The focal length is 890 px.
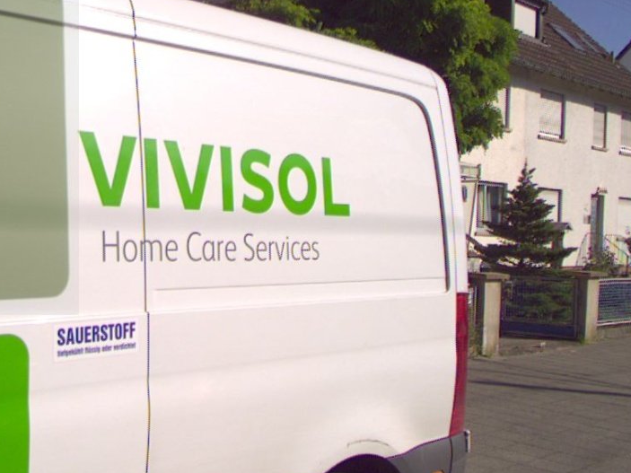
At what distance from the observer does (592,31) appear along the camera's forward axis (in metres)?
33.9

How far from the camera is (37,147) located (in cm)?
228

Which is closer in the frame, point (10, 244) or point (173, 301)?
point (10, 244)

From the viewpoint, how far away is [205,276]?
108 inches

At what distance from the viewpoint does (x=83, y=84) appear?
2.44 metres

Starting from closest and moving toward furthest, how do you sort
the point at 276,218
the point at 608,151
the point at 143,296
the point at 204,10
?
the point at 143,296
the point at 204,10
the point at 276,218
the point at 608,151

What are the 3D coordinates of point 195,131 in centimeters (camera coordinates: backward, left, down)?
(-276, 38, -31)

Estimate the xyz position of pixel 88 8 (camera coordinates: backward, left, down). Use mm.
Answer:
(-2448, 638, -622)

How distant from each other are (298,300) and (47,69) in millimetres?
1153

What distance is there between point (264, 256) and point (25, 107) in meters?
1.01

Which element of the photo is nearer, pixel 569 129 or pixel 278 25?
pixel 278 25

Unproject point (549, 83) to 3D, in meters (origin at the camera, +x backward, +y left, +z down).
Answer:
(-26.89, -6.29, -4.10)

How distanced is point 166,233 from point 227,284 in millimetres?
301

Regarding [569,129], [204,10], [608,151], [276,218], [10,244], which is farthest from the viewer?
[608,151]

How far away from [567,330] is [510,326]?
0.83 metres

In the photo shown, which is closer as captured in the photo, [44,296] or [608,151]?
[44,296]

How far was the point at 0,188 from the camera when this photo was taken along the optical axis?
2.19 meters

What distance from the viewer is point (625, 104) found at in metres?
30.8

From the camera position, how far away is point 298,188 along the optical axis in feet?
10.2

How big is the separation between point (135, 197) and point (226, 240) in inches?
14.7

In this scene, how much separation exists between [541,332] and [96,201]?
12701 millimetres

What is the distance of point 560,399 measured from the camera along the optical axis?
29.3 ft

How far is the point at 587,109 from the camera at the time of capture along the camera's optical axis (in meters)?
28.7
